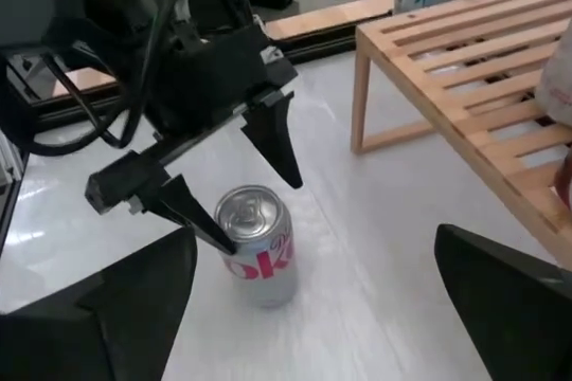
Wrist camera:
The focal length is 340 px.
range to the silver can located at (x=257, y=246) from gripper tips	14.1 centimetres
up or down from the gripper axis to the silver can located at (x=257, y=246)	down
